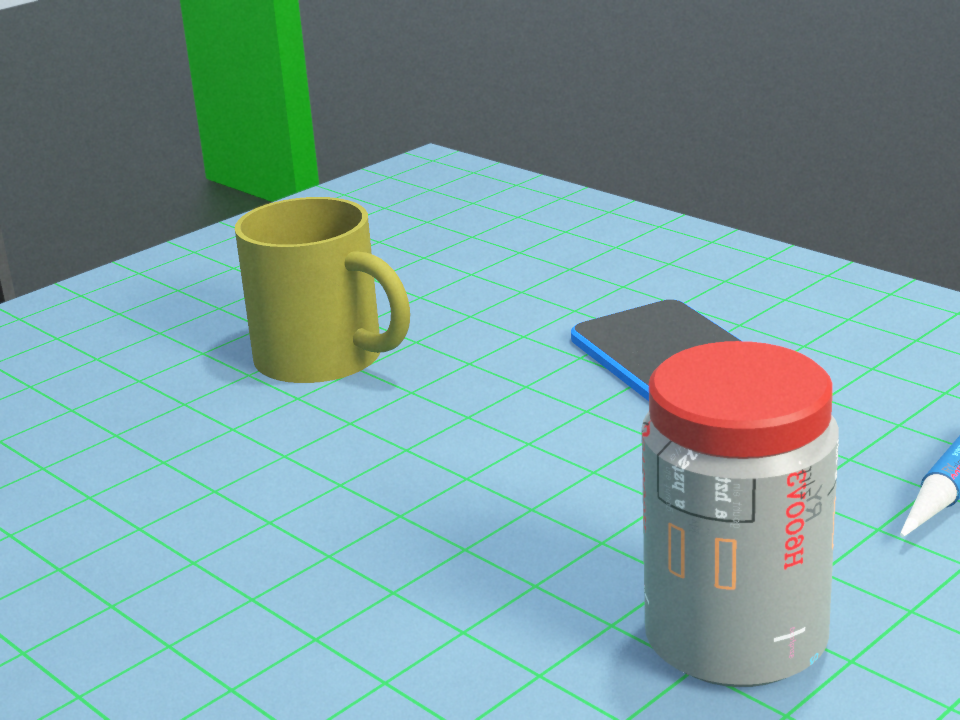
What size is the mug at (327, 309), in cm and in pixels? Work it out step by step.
True size ≈ 10.2 cm
Edges: (311, 197), (337, 378)
Size in pixels = √((337 - 311)² + (378 - 197)²) = 183 px
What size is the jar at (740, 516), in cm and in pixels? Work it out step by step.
True size ≈ 12.6 cm
Edges: (740, 341), (740, 686)
Size in pixels = 686 - 341 = 345 px
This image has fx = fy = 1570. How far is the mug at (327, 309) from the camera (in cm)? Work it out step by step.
Depth = focal length · true size / size in pixels = 1570 · 10.2 / 183 = 87.5 cm
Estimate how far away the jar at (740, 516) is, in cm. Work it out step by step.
Depth = focal length · true size / size in pixels = 1570 · 12.6 / 345 = 57.3 cm
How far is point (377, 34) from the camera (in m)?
4.928
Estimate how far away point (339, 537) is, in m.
0.691
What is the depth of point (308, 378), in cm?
82.4
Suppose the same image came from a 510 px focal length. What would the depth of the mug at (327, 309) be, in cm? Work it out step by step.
Depth = focal length · true size / size in pixels = 510 · 10.2 / 183 = 28.4 cm
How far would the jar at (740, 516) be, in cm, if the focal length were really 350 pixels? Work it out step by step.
Depth = focal length · true size / size in pixels = 350 · 12.6 / 345 = 12.8 cm
